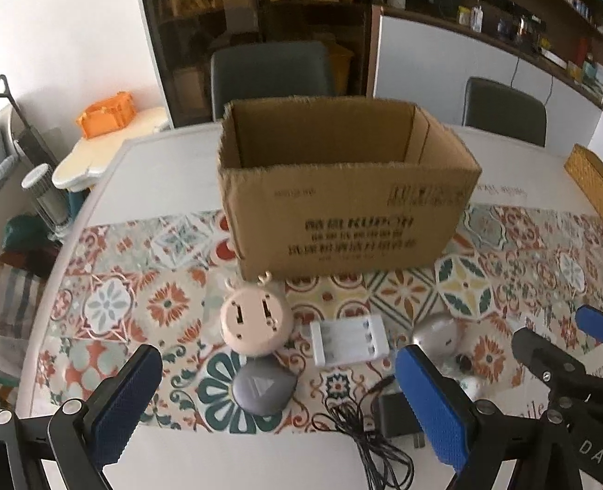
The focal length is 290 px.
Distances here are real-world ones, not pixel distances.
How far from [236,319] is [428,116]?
0.31 meters

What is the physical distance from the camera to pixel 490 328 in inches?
11.10

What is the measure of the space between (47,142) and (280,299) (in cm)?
207.8

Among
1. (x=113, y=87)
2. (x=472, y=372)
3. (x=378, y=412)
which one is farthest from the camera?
(x=113, y=87)

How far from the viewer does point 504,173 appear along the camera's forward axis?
49.3 cm

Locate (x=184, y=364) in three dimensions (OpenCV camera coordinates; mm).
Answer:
(-119, 122, 257)

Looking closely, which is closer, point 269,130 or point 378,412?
point 378,412

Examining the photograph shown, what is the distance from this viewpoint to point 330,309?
0.30m

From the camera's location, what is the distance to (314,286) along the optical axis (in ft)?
1.05

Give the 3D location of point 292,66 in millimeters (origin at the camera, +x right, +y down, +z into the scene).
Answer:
(-16, -561, 770)

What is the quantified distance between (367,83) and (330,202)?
1022 millimetres

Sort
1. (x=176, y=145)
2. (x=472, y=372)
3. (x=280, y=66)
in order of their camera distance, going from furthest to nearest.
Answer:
(x=280, y=66), (x=176, y=145), (x=472, y=372)

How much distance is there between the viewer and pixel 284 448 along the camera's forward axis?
20.9cm

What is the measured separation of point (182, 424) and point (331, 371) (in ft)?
0.51

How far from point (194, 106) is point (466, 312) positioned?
1.27 meters

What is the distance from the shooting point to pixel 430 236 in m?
0.28

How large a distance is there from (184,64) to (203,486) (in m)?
1.31

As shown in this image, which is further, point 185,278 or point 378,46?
point 378,46

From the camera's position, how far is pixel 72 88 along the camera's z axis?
3.477ft

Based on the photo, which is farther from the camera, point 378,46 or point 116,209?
point 378,46

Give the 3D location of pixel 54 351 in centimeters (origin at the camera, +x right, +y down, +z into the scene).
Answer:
(-31.7, 13.2, 24.7)

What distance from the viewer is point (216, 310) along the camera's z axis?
0.30 meters

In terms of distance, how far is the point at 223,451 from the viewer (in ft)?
0.67
